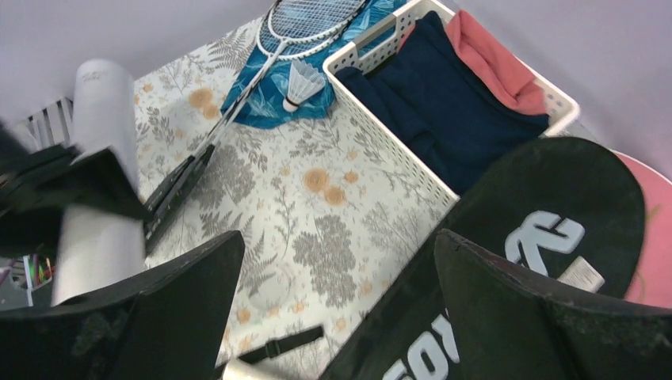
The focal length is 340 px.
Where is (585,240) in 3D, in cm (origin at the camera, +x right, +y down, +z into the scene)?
(30.3, 5.7, 41.8)

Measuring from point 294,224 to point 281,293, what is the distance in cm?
10.0

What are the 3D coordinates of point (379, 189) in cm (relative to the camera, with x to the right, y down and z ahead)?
(6.1, -0.7, 51.3)

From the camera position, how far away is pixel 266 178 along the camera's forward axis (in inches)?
21.45

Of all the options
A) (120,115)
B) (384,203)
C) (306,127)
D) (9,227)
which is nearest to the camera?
(9,227)

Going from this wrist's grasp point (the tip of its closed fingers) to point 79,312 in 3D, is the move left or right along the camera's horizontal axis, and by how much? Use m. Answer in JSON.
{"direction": "left", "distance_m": 0.045}

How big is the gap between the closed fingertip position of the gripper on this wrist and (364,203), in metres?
0.36

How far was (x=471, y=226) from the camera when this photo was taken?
0.40m

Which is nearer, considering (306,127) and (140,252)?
(140,252)

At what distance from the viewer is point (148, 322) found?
0.08 meters

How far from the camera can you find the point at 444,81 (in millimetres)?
499

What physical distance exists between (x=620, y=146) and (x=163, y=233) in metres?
0.68

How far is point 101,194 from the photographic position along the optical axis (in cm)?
29.3

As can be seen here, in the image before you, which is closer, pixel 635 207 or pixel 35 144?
pixel 635 207

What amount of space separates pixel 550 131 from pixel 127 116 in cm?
49.9

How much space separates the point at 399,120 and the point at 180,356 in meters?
0.42

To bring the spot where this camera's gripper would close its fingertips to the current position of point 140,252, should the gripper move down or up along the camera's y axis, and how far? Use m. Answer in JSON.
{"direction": "down", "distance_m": 0.036}

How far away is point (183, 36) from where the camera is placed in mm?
672

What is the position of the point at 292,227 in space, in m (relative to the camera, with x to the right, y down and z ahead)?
(-0.069, 0.050, 0.510)

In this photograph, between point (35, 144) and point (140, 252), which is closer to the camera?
point (140, 252)

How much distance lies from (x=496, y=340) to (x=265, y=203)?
0.47 metres

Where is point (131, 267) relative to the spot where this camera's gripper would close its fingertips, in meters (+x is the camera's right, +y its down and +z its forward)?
(-0.179, 0.046, 0.145)

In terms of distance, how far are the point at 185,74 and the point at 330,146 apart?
1.090ft

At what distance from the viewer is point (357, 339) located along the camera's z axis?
0.40 m

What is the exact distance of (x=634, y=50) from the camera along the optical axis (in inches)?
15.39

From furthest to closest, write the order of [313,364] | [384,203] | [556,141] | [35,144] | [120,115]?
[35,144]
[384,203]
[313,364]
[556,141]
[120,115]

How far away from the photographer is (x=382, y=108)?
1.579 feet
